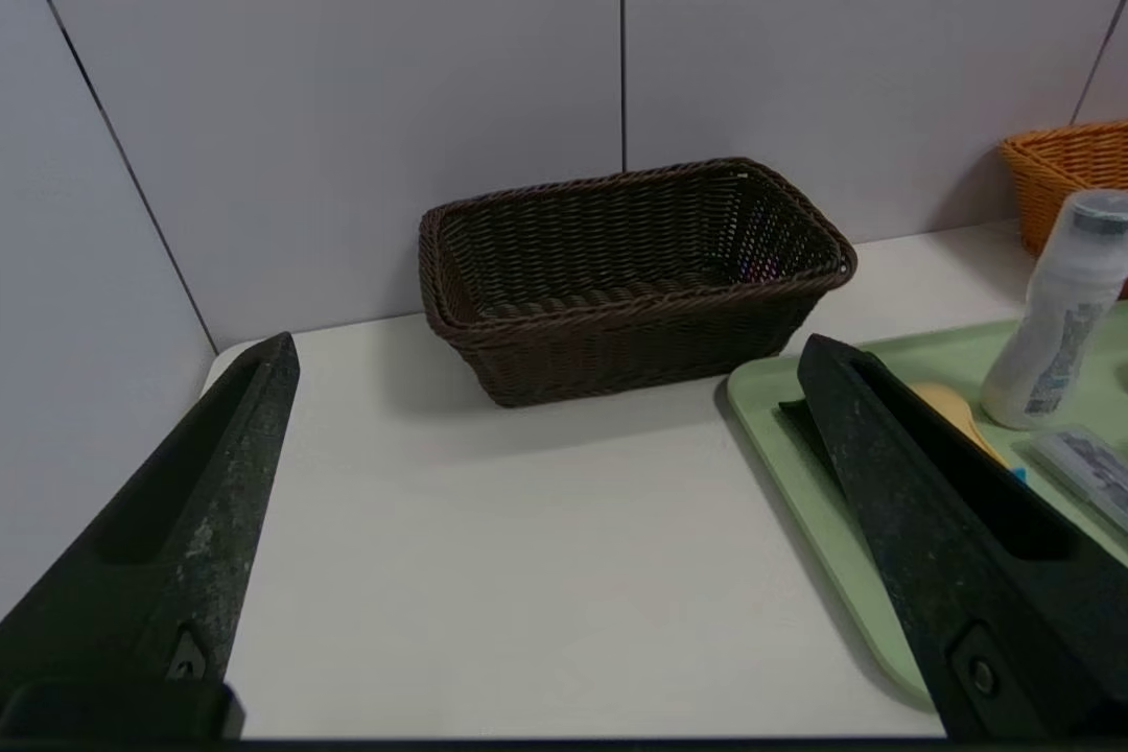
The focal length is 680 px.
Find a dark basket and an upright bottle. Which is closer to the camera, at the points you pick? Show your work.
Dark basket: at (630, 277), depth ≈ 60.8 cm
Upright bottle: at (1059, 308), depth ≈ 37.7 cm
Depths: 37.7 < 60.8
Closer to the camera: upright bottle
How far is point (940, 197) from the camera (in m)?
0.61
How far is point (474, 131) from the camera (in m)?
0.54
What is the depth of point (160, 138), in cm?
52.0
